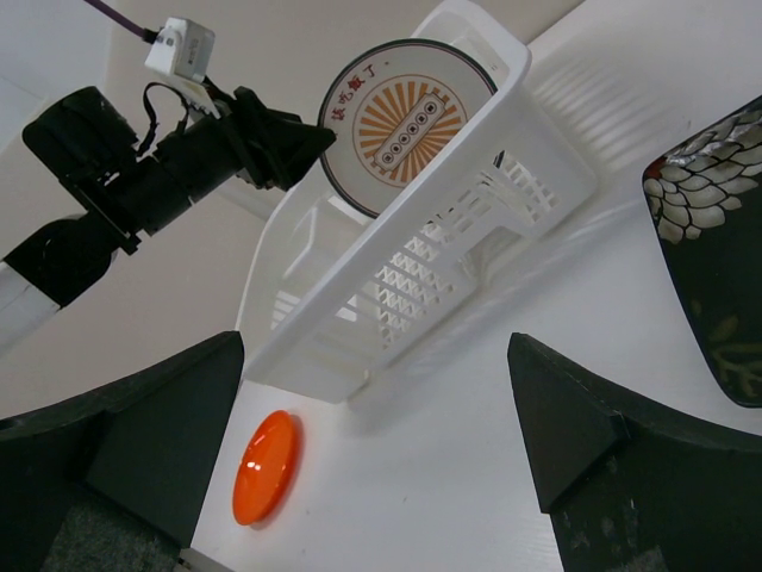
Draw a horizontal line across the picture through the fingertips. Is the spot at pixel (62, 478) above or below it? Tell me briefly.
The spot at pixel (62, 478) appears below the fingertips in the picture.
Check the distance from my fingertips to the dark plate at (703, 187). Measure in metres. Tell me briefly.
The gap from the gripper tips to the dark plate at (703, 187) is around 0.276 m.
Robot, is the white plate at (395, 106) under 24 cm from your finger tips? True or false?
False.
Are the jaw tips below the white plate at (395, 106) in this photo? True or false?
True.
